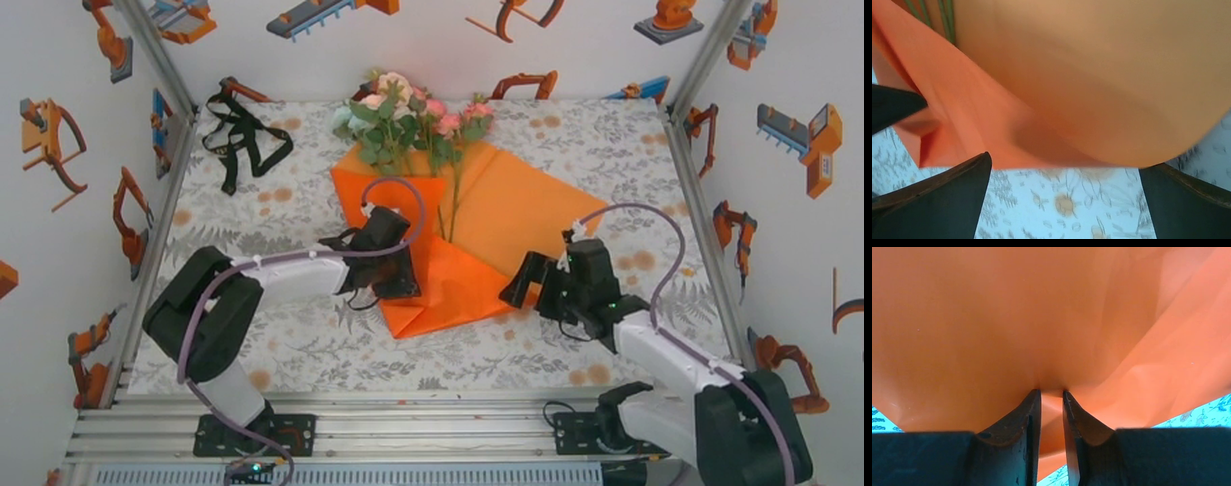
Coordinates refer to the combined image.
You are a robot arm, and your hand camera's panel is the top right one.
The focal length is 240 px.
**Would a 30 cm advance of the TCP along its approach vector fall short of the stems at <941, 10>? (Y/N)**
N.

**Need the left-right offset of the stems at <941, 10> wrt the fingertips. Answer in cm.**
left: 11.5

